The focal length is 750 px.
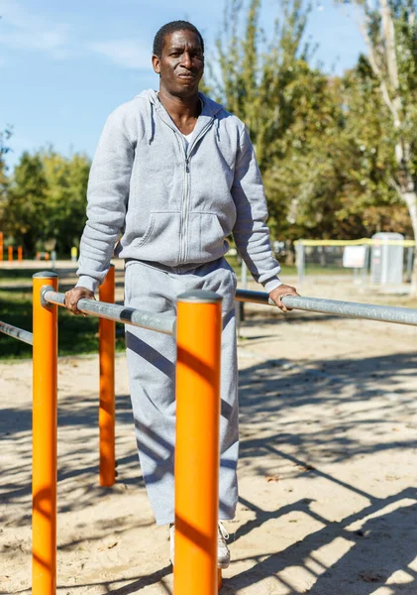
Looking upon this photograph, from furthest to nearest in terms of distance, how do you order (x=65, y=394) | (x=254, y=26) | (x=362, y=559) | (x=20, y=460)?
1. (x=254, y=26)
2. (x=65, y=394)
3. (x=20, y=460)
4. (x=362, y=559)

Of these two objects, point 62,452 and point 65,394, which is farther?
point 65,394

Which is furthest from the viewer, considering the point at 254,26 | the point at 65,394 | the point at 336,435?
the point at 254,26

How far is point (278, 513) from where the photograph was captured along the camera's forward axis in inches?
140

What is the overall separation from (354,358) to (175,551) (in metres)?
7.48

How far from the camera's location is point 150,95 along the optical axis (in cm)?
259

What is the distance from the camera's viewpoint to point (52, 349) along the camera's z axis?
2434 mm

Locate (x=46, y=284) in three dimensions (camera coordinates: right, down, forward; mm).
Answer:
(-543, -45, 2520)

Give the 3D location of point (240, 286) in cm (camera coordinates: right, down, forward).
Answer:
(79, -28, 1884)

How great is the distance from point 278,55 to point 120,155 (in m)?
17.1

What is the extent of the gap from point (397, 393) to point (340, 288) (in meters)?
16.1

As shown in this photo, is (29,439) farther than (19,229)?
No

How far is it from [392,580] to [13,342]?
803cm

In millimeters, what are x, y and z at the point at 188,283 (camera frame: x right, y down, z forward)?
(-67, -48, 2543)

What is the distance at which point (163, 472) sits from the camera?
103 inches

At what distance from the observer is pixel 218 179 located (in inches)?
101

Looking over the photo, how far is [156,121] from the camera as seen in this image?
8.38 ft

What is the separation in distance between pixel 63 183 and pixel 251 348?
4844cm

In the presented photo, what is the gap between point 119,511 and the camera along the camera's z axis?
3.50 m

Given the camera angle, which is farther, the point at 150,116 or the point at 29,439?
the point at 29,439

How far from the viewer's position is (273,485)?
13.0 ft

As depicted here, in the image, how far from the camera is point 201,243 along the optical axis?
251 cm

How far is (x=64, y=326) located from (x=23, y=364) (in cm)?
376
